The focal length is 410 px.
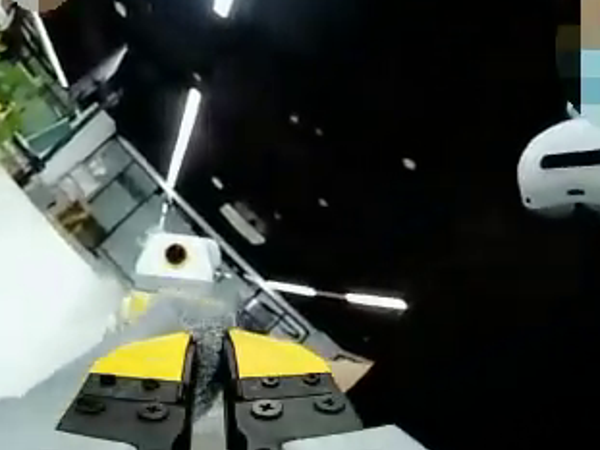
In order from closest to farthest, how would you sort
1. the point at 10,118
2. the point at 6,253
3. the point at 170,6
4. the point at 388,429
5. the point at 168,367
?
the point at 388,429 < the point at 168,367 < the point at 10,118 < the point at 6,253 < the point at 170,6

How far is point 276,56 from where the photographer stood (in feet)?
10.254

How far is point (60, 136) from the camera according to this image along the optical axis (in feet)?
5.853

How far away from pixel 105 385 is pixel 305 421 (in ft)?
0.141

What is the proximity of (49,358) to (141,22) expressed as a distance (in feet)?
13.436

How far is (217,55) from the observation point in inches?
136.95

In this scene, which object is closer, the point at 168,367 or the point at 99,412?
the point at 99,412

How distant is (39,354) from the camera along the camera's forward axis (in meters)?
0.493

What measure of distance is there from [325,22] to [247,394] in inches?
113.77

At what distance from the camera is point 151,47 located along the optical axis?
12.822ft

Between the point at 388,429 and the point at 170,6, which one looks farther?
the point at 170,6

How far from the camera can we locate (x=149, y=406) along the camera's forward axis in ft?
0.234

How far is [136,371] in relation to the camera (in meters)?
0.086

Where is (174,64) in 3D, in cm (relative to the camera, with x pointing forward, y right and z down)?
(395.5, -131.7, -169.3)

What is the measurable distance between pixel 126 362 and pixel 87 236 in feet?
21.155

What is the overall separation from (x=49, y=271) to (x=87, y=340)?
0.303 meters

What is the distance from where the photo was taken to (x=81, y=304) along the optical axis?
98.6cm

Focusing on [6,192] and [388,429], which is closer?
[388,429]

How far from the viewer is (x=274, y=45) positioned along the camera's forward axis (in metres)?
3.027

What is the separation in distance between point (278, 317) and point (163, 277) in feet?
19.204

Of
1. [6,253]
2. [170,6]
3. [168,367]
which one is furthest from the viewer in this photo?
[170,6]

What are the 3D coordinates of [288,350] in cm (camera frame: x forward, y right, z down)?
(10.1, -0.2, 3.2)

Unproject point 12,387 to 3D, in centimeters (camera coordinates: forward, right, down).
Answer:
(35.4, -30.6, 20.4)
